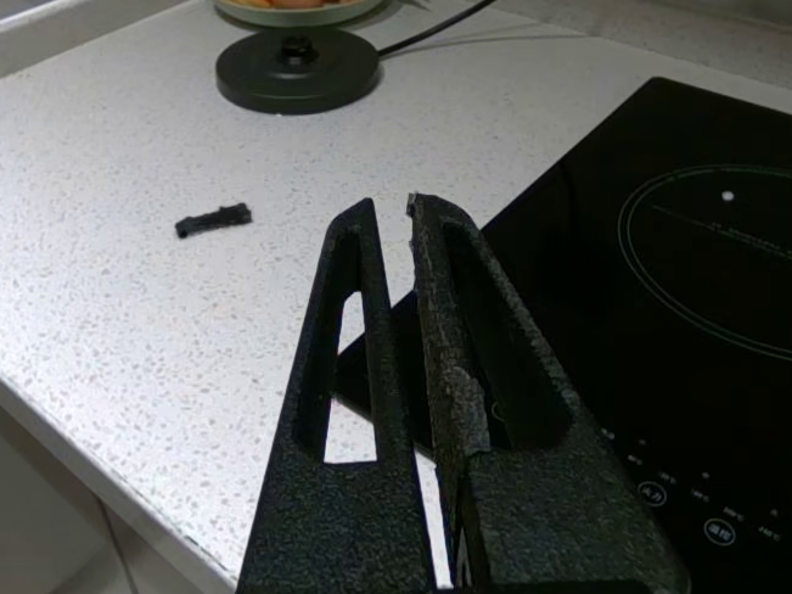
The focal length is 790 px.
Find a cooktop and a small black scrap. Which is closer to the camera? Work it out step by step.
Cooktop: at (780, 352), depth ~ 41.2 cm
Small black scrap: at (214, 220), depth ~ 51.9 cm
Comparison: 41.2 < 51.9
Closer: cooktop
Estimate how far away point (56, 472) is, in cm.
57.2
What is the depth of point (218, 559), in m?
0.337
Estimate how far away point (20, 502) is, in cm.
74.0
